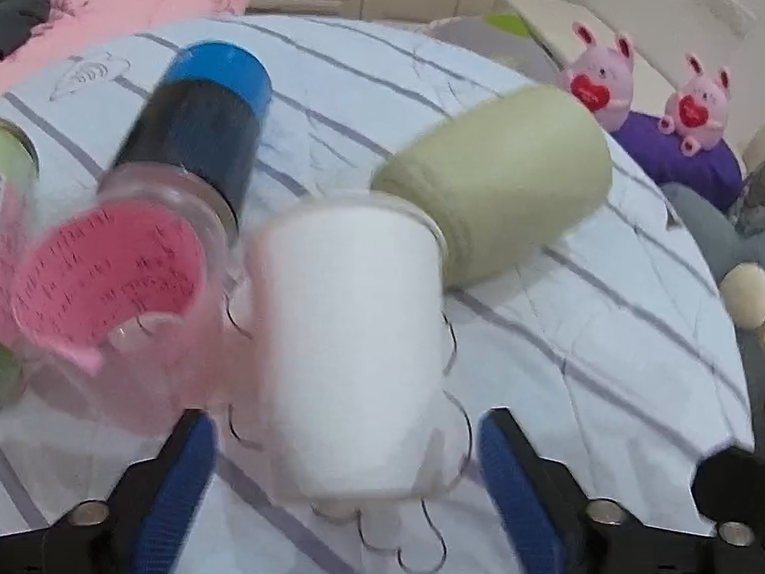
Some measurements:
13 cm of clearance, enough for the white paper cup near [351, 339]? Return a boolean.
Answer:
true
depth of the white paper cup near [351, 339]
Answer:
about 12.7 cm
